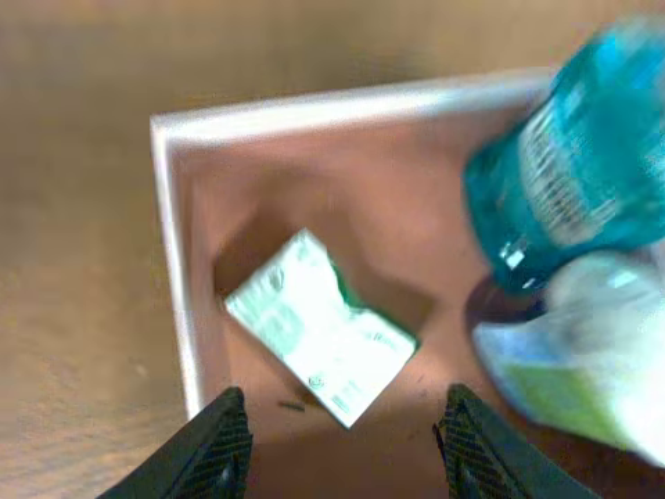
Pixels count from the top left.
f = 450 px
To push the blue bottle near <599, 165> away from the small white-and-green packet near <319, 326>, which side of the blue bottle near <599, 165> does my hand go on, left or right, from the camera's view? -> left
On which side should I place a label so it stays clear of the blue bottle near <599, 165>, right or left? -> left
